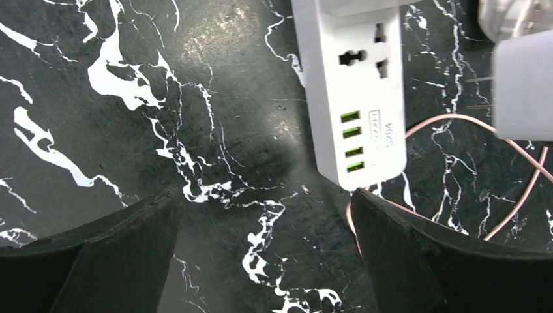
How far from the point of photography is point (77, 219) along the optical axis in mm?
163

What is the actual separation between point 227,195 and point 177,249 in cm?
4.9

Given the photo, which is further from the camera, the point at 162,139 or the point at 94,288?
the point at 162,139

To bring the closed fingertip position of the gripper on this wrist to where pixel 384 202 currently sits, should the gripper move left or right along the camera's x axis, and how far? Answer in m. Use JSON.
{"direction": "right", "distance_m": 0.050}

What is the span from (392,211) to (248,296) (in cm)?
14.7

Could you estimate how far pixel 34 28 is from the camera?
0.135m

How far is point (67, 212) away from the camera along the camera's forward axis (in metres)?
0.161

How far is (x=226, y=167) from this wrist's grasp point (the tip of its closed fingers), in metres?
0.042

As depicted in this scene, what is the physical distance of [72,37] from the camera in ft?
0.460

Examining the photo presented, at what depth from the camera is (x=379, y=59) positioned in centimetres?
15.6

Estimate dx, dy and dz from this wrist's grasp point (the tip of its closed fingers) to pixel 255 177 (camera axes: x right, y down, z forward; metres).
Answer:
(-0.008, -0.006, 0.038)

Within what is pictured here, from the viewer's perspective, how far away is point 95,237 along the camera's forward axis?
7.8 centimetres

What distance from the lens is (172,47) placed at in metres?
0.154

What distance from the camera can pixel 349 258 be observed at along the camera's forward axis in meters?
0.228

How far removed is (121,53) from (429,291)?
0.169 meters

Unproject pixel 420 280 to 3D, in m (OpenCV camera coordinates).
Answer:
(0.044, 0.035, 0.081)

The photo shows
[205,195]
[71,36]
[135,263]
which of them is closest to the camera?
[135,263]

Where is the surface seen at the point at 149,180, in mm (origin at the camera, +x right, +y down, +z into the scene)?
(-74, 13, 169)

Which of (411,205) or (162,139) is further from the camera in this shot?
(411,205)

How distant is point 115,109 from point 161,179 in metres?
0.047

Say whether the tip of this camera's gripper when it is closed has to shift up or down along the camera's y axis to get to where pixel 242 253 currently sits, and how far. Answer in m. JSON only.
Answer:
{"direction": "down", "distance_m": 0.050}

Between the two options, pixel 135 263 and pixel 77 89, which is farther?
pixel 77 89

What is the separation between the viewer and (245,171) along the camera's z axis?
184 millimetres

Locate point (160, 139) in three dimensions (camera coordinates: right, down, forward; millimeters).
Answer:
(-65, -12, 164)

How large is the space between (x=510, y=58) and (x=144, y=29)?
0.544 feet

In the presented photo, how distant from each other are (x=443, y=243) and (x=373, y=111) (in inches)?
4.03

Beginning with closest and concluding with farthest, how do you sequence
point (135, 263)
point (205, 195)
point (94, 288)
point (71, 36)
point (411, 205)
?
point (94, 288), point (135, 263), point (71, 36), point (205, 195), point (411, 205)
